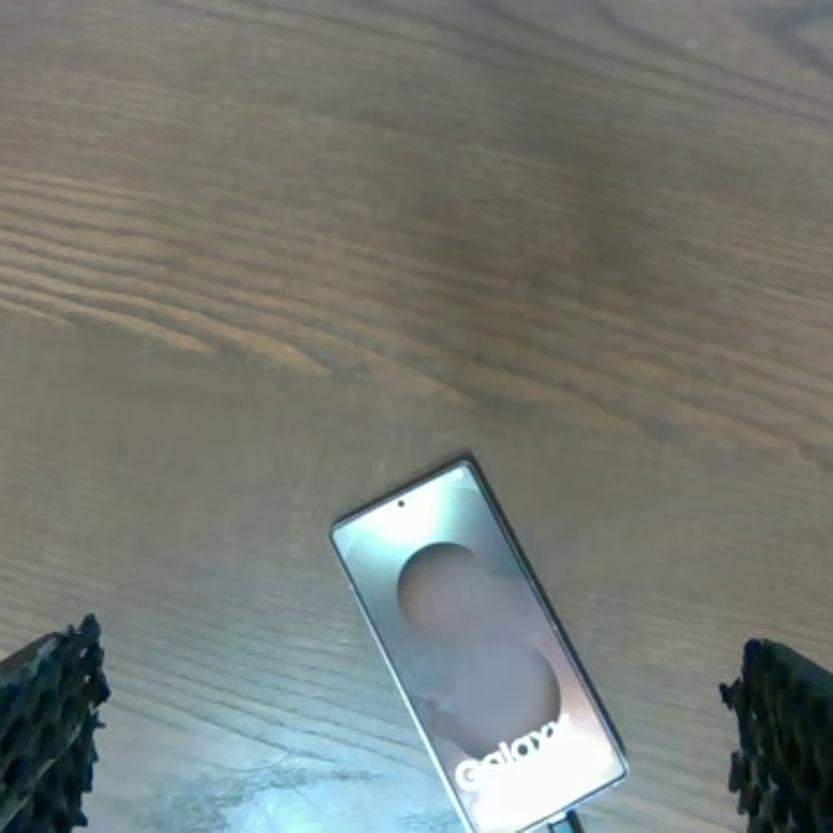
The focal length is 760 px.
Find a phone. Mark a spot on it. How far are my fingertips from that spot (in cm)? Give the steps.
Where the fingertips would meet: pixel (425, 683), depth ≈ 9.5 cm
Phone: pixel (512, 720), depth ≈ 35.2 cm
Ahead = object depth − fingertip depth = 35.2 − 9.5 = 25.7 cm
Right of the fingertips ≈ 3.8 cm
Down from the fingertips ≈ 10.9 cm
Straight-line distance = √(ahead² + right² + down²) = √(25.7² + 3.8² + 10.9²) = 28.2 cm
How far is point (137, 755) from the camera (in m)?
0.350
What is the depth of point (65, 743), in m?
0.085
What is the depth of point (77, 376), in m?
0.384
